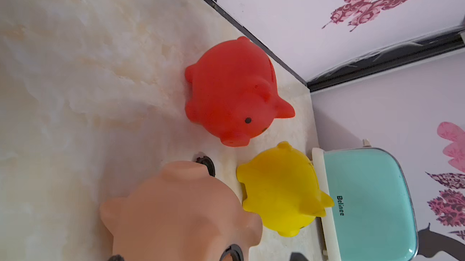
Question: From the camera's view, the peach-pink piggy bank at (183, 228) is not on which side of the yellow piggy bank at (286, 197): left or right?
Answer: right

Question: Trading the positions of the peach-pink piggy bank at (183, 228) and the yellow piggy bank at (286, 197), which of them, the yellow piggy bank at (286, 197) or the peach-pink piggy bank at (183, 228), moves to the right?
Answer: the peach-pink piggy bank

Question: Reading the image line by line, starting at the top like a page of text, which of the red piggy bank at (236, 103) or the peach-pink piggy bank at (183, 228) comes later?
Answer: the peach-pink piggy bank

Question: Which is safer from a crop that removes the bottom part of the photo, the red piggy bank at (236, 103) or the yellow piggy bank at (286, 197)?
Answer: the red piggy bank

